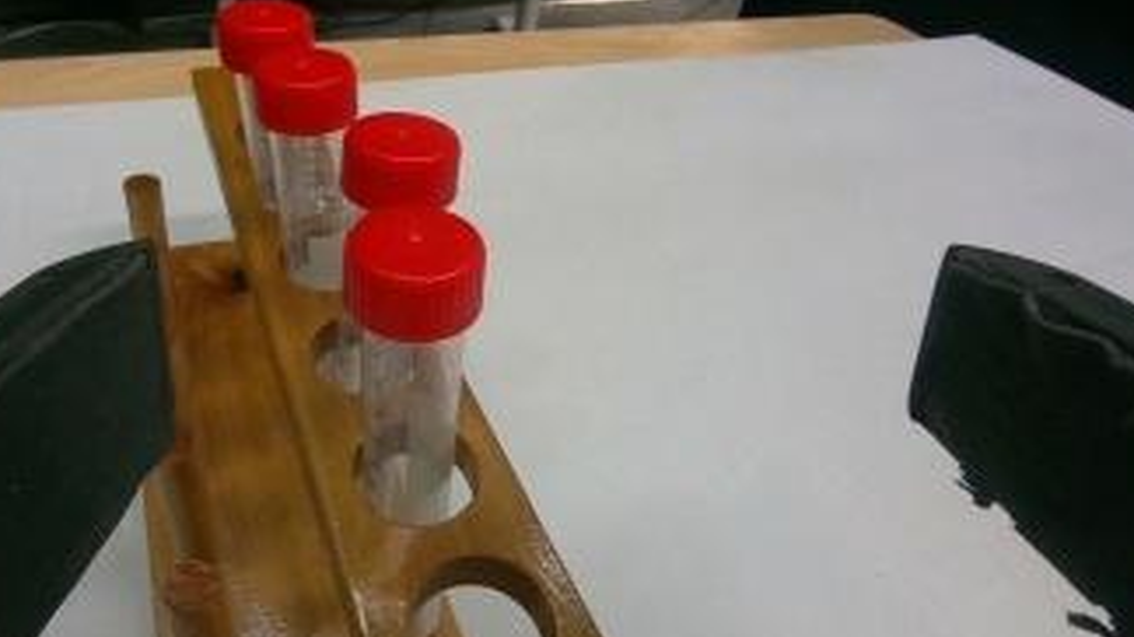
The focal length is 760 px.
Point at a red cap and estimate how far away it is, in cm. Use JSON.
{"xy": [414, 250], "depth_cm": 10.9}
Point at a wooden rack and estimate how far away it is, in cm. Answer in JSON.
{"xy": [295, 579], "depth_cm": 18.8}
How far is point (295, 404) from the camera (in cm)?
14.5
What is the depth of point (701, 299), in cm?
31.9
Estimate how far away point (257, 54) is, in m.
0.166
